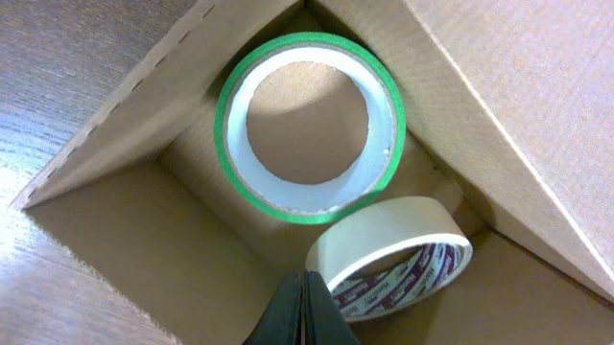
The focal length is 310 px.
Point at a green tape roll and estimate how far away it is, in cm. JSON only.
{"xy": [301, 204], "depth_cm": 17.7}
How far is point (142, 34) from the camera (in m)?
0.184
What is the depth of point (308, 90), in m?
0.193
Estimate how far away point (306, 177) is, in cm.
20.5
